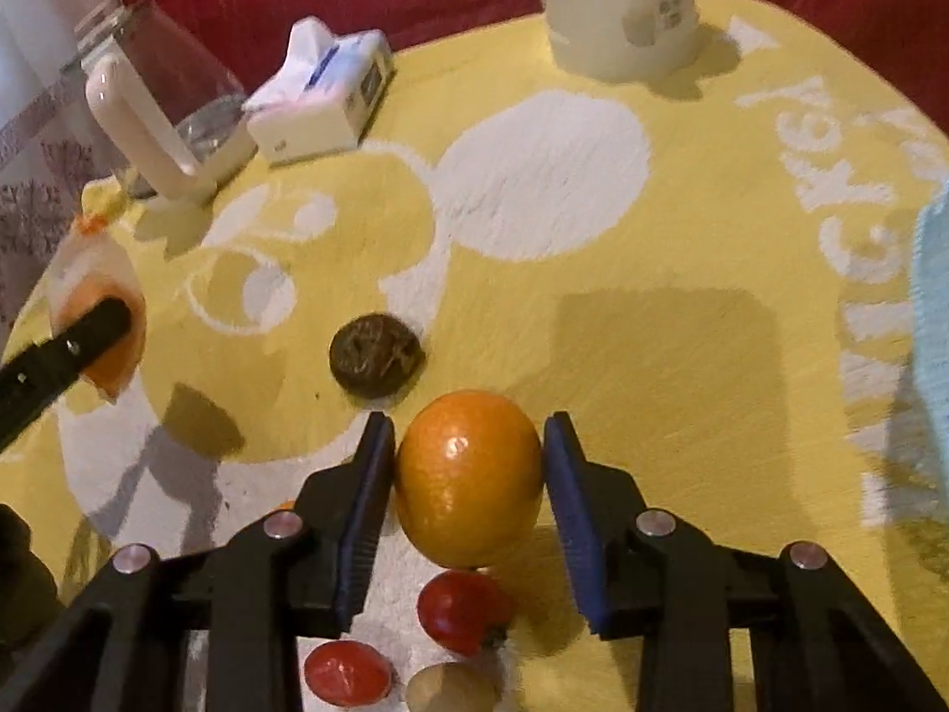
### With an aperture of 0.06 m, is the gripper too narrow for the dark brown round fruit seen at (374,353)?
Options: No | Yes
No

### To reach where the red tomato seen at (467,610) sits, must the dark brown round fruit seen at (374,353) move closer to the camera or farther from the camera?
Options: farther | closer
closer

### So to get the large orange fruit seen at (467,459) to the dark brown round fruit seen at (374,353), are we moving it closer to the camera or farther from the camera?
Options: closer | farther
farther

### Measured from the large orange fruit seen at (467,459), is the red tomato seen at (467,610) up or down in the camera frame?
Options: up | down
down

### With respect to the picture, does the red tomato seen at (467,610) head down or up to reach the dark brown round fruit seen at (374,353)?
Options: up | down
up

